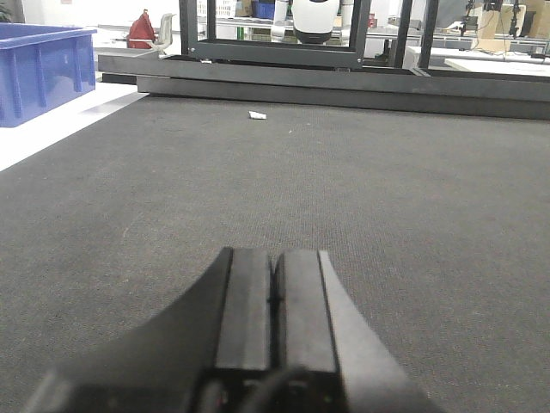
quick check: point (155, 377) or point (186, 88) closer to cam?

Looks like point (155, 377).

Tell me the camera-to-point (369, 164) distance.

Somewhere near 0.631 meters.

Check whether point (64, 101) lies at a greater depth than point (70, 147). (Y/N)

Y

